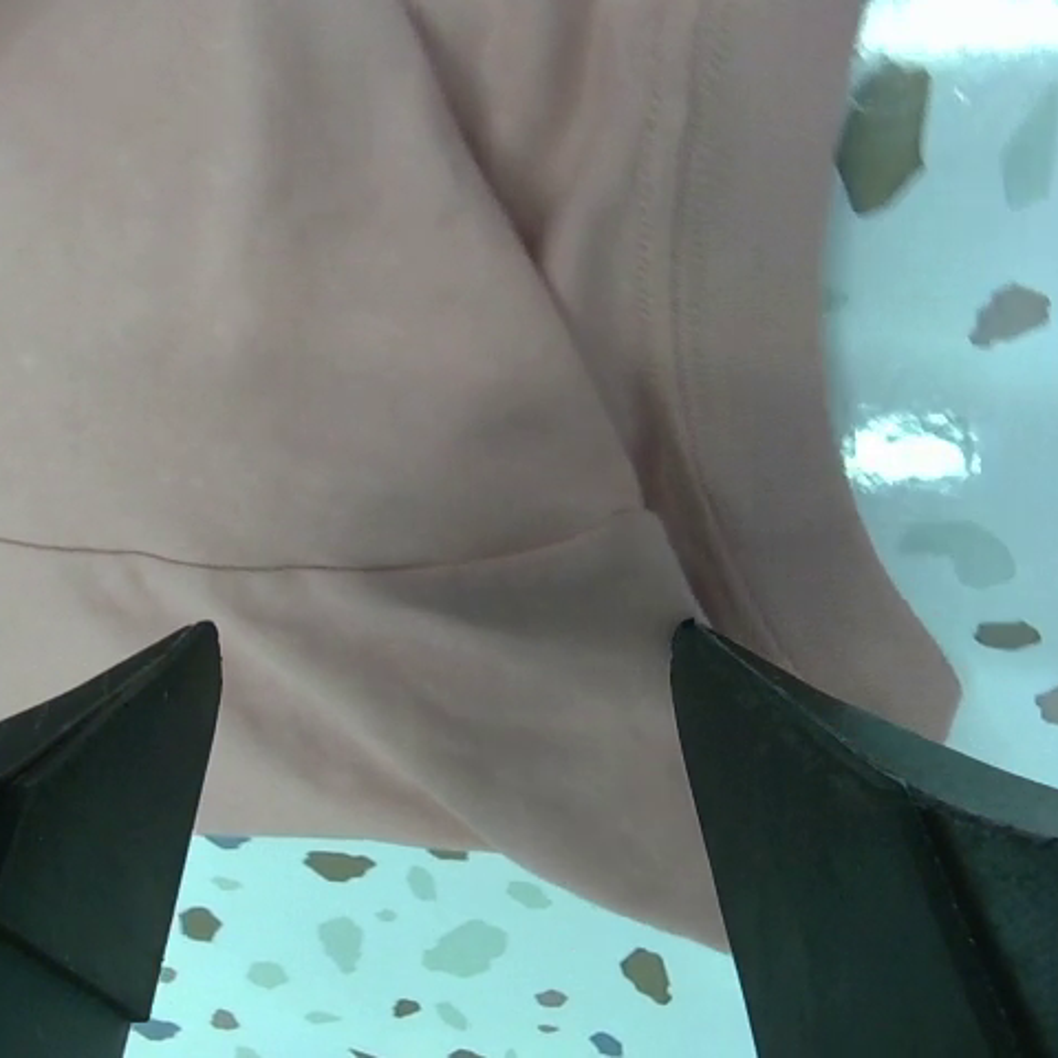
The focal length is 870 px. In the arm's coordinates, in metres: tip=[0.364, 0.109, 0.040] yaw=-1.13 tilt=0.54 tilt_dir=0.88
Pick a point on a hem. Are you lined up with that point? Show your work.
Hem: at (461, 563)
Going straight down, the gripper lands at: (476, 585)
Gap right in the image ≈ -0.004 m
Gap up in the image ≈ 0.003 m
Image right, in the arm's axes = (cos(yaw), sin(yaw)) = (cos(-1.13), sin(-1.13)) = (0.427, -0.904)
Image up, in the arm's axes = (-sin(yaw), cos(yaw)) = (0.904, 0.427)
Move = gap right * image right + gap up * image up = -0.004 * (0.427, -0.904) + 0.003 * (0.904, 0.427) = (0.001, 0.005) m
Goal = tip + move = (0.364, 0.109) + (0.001, 0.005) = (0.365, 0.114) m
Length of the move = sqrt(0.001^2 + 0.005^2) = 0.005 m
Lined up (within 0.02 m)? 0.005 < 0.02, so yes
